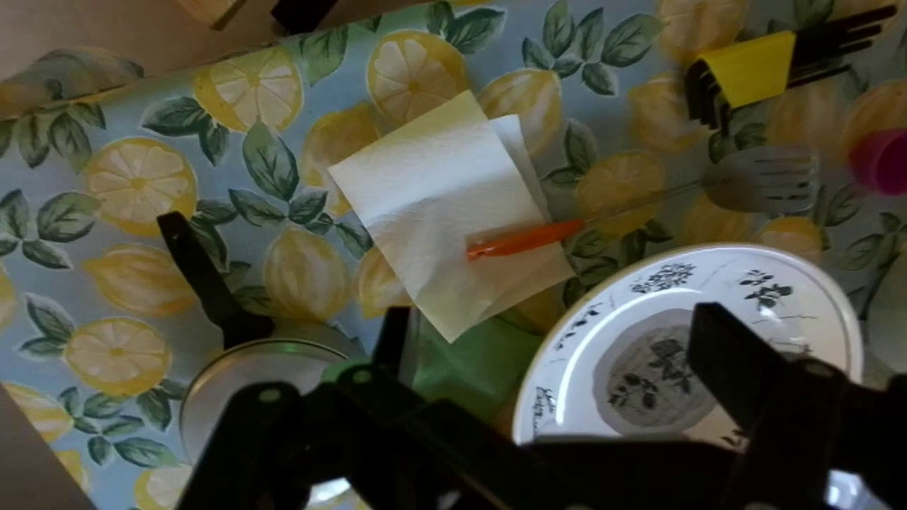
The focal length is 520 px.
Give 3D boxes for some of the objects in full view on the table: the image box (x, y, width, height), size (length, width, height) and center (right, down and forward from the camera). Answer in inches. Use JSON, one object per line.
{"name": "white paper napkin", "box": [329, 92, 244, 250], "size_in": [7.1, 5.7, 1.1], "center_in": [0.3, -1.0, 17.0]}

